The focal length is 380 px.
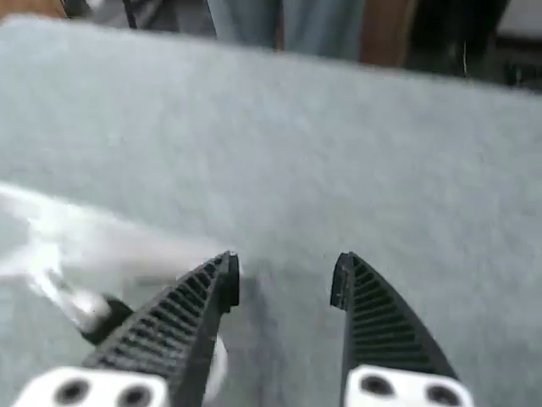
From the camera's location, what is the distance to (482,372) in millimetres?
265

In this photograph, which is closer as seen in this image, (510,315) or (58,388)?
(58,388)

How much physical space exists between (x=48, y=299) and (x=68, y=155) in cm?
16.9

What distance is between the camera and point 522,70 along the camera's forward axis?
1.324m

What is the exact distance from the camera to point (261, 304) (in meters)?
0.310

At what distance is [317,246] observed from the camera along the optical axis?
1.090 feet

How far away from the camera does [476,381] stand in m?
0.263

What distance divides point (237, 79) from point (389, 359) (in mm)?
432

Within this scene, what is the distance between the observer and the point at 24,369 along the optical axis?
300 mm

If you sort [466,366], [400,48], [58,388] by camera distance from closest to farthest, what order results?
[58,388]
[466,366]
[400,48]

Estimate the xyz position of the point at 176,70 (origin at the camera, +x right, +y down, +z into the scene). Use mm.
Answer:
(-115, -162, 494)

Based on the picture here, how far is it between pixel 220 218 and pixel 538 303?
0.263 meters

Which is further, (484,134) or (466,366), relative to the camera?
(484,134)

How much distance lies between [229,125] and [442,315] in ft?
0.918

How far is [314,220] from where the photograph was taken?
34.7 centimetres

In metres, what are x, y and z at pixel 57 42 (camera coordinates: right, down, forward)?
(-0.306, -0.226, 0.564)

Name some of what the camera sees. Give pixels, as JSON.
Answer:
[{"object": "blurred pouch", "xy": [102, 242]}]

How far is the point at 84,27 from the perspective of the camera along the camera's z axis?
0.576 meters
